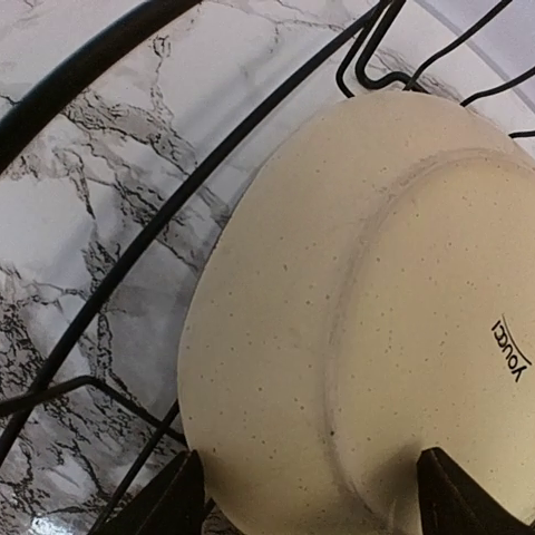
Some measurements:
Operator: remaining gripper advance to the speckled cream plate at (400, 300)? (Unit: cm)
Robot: Approximately 1.7 centimetres.
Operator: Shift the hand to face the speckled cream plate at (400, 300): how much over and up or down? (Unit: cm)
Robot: 2.2 centimetres right and 4.4 centimetres up should do it.
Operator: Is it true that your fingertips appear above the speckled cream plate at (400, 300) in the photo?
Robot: No.
